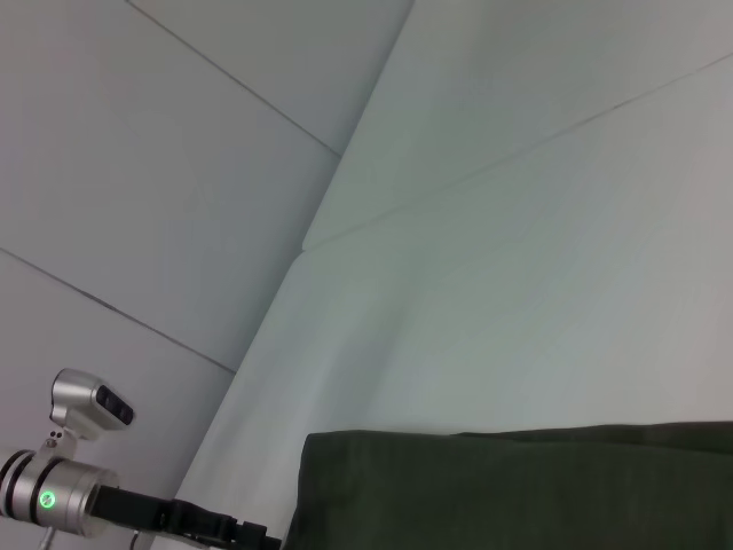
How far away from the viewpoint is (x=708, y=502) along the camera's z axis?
0.999ft

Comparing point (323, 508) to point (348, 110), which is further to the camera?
point (348, 110)

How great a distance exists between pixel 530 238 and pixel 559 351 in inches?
5.01

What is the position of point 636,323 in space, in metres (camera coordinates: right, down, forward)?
(0.154, 0.027, 0.410)

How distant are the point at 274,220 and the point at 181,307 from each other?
204mm

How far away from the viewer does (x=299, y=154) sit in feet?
3.778

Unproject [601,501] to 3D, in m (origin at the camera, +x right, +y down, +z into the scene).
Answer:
(0.114, 0.112, 0.350)

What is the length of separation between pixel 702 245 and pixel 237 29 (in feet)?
2.951

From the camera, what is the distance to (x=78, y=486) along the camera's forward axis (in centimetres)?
51.6

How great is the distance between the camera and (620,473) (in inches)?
13.78

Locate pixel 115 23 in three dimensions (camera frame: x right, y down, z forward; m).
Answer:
(-0.373, -0.367, 1.011)

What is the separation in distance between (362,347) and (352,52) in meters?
0.696

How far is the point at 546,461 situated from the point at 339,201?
2.285ft

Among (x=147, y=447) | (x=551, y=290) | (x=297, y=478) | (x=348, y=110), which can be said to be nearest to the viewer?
(x=551, y=290)

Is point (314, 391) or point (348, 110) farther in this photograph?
point (348, 110)

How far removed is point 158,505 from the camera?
51.8cm

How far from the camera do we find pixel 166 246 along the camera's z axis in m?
1.026

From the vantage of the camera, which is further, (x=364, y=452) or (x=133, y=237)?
(x=133, y=237)

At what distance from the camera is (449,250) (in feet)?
2.153

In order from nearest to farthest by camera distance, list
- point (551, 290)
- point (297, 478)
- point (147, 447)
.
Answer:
1. point (551, 290)
2. point (297, 478)
3. point (147, 447)

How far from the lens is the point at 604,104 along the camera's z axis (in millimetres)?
567

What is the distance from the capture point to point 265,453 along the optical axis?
76.7 centimetres

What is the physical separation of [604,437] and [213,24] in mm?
938
